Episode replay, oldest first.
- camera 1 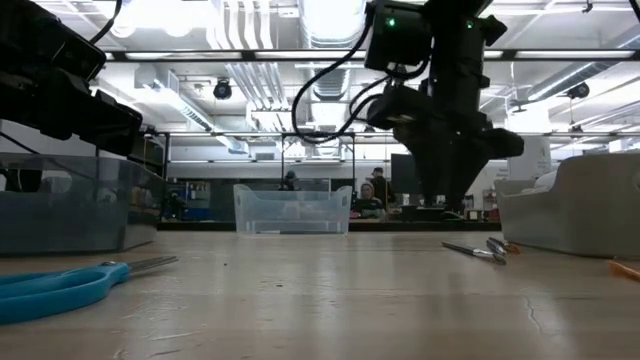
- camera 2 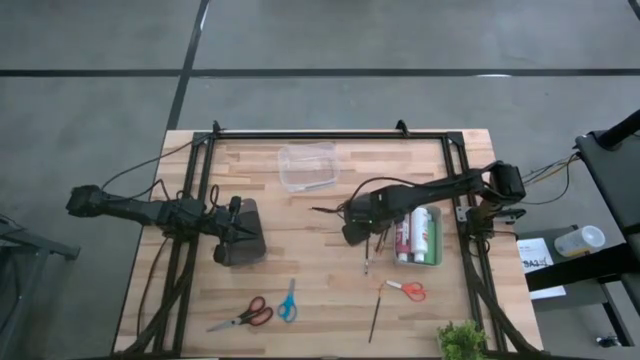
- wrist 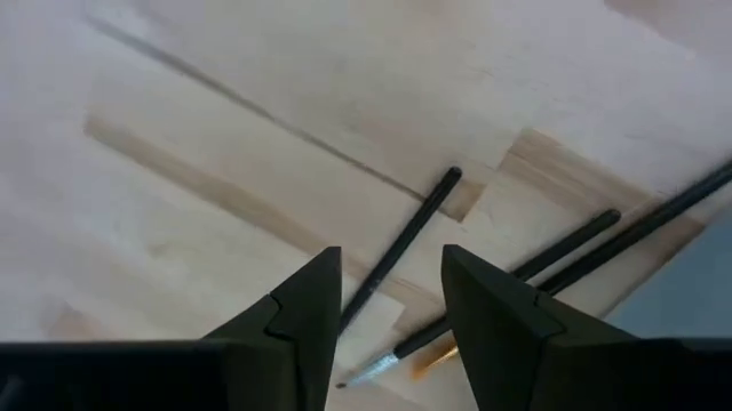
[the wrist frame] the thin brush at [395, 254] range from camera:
6.1 inches
